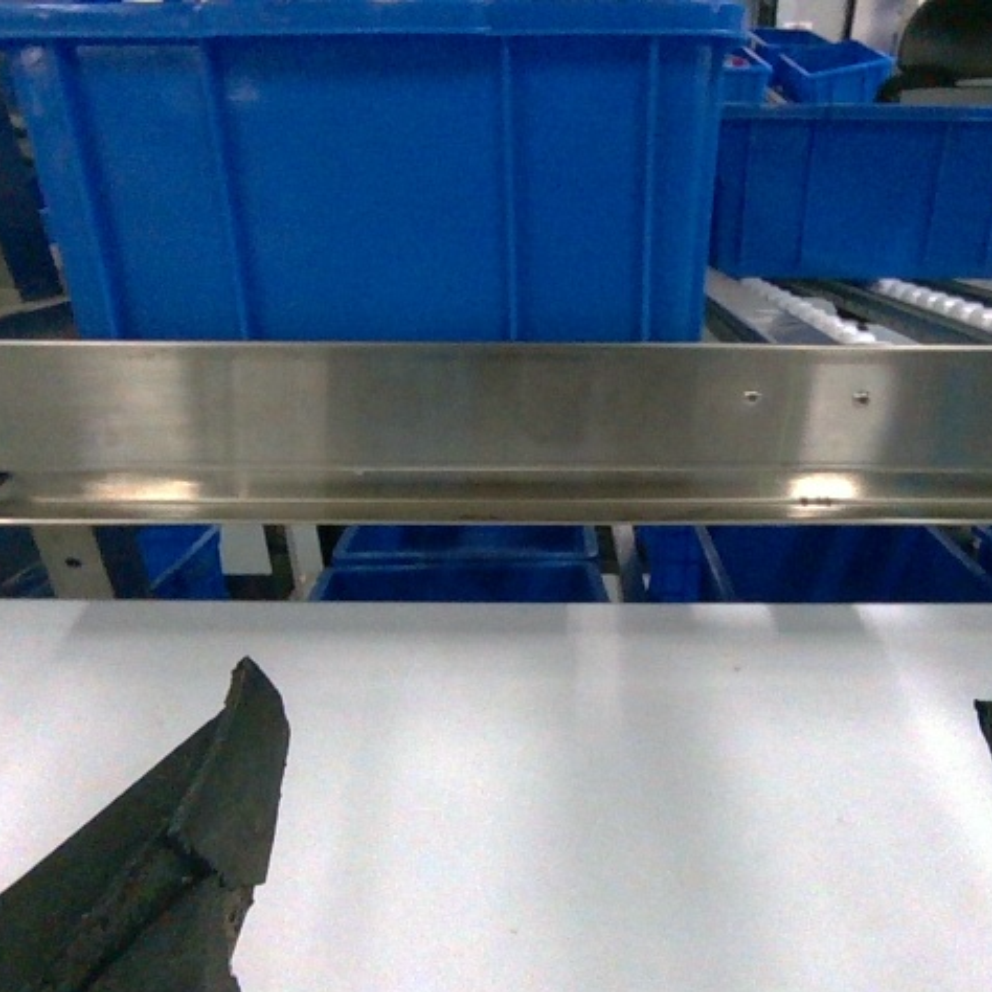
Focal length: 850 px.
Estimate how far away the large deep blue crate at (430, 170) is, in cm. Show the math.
Physical span: about 32.0 cm
Edges: (38, 170), (712, 170)
Span in the image = 712 - 38 = 674 px
Depth = focal length * physical span / span in the image = 850 * 32.0 / 674 = 40.4 cm
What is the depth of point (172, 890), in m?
0.07
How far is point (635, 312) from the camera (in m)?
0.43
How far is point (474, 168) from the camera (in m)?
0.40
